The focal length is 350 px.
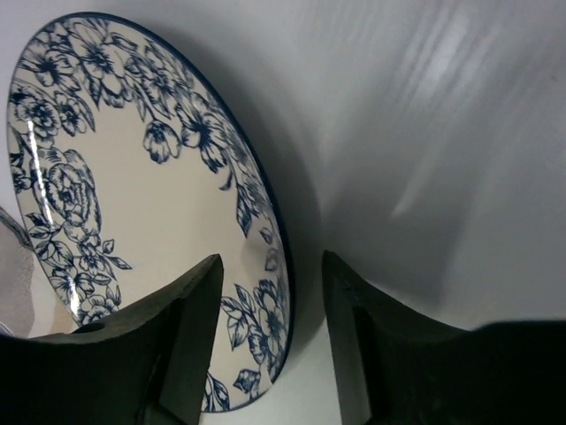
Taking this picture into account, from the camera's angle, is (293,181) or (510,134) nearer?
(510,134)

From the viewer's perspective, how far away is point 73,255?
247 mm

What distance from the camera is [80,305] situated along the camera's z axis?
0.26 metres

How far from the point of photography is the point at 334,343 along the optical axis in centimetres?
11.7

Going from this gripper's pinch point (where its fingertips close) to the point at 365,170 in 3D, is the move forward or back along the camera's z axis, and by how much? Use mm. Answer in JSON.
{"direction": "back", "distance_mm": 24}

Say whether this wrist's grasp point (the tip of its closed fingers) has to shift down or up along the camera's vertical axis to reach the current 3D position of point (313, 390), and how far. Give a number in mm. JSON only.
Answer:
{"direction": "down", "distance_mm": 66}

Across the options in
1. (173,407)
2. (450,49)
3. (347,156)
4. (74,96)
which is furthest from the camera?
(74,96)

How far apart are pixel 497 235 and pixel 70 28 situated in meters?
0.20

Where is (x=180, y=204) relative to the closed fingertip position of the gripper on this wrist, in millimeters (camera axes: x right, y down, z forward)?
(-49, -24, 32)

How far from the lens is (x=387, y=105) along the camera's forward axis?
0.379ft

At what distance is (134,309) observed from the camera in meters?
0.09

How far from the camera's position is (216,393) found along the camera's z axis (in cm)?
20.2

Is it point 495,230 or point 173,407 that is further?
point 495,230

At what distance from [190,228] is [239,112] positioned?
68 mm

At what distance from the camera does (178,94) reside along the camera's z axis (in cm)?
15.3

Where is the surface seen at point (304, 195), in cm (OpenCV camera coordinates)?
(0.8, -0.8, 14.1)

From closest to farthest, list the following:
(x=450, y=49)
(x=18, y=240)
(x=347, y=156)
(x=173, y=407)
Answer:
(x=173, y=407), (x=450, y=49), (x=347, y=156), (x=18, y=240)

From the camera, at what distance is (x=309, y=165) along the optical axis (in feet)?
0.45

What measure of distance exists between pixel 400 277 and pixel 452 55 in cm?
7.7

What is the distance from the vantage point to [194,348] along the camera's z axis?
0.330ft

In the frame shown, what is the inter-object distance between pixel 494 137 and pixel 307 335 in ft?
0.37

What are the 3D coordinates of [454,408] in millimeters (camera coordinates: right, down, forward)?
(20, 23, 41)

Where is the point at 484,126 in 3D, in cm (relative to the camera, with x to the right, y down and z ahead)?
(6.0, -2.7, 10.4)

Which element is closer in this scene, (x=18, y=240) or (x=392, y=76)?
(x=392, y=76)

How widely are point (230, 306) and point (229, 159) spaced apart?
77mm

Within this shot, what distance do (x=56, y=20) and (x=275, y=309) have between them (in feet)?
0.55

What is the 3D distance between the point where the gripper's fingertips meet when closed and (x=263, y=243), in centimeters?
0.9
